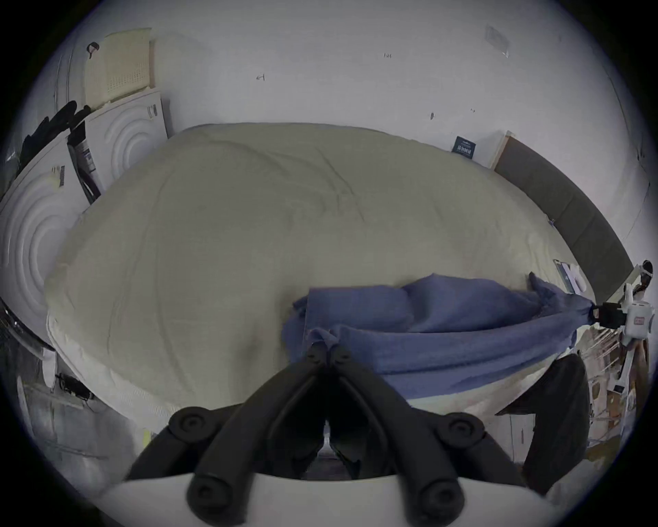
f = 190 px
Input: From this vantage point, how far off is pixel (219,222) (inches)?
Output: Its depth is about 10.9 in.
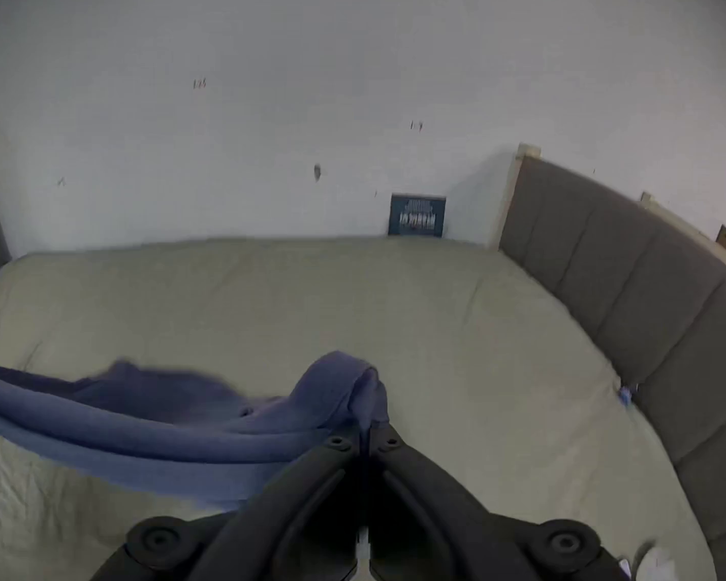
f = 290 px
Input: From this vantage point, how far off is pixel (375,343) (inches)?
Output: Its depth is about 18.2 in.
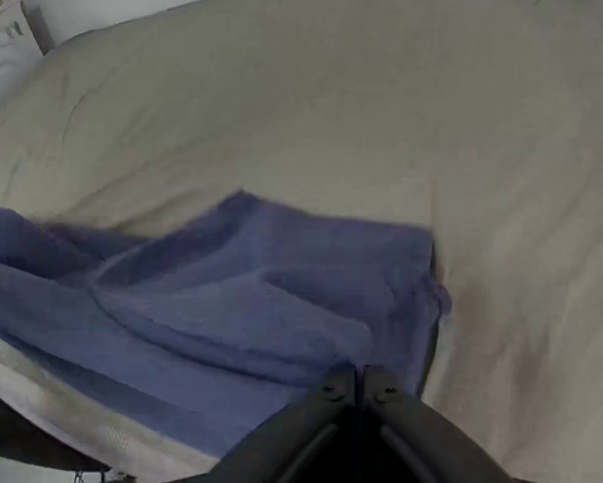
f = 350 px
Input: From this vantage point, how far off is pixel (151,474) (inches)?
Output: Its depth is about 7.4 in.
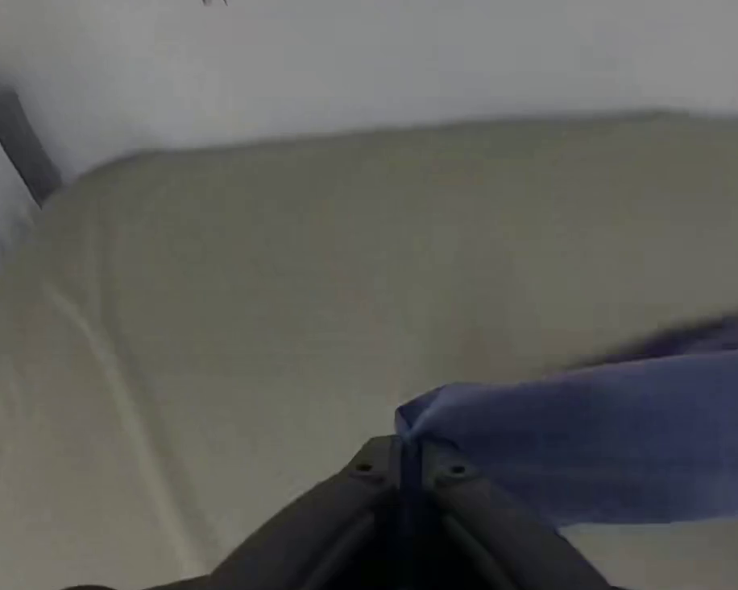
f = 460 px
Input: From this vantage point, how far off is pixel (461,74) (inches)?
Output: Its depth is about 25.6 in.
